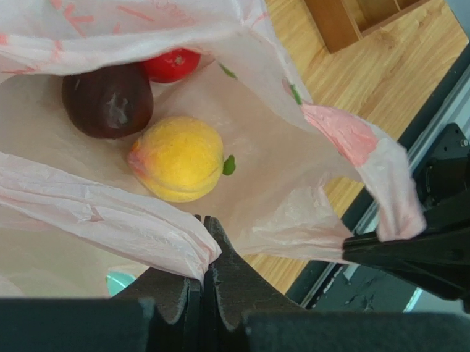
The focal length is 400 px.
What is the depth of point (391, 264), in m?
0.273
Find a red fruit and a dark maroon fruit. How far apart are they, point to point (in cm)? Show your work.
Red fruit: at (162, 70), depth ≈ 33.5 cm
Dark maroon fruit: at (107, 94), depth ≈ 31.6 cm
Offset in the image plane ≈ 4.8 cm
Depth offset = 33.5 - 31.6 = 1.9 cm
Straight-line distance = √(offset in the image plane² + depth offset²) = √(4.8² + 1.9²) = 5.2 cm
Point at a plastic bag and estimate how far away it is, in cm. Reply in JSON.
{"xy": [3, 193], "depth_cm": 10.7}
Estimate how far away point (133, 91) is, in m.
0.324
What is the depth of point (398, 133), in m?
0.550
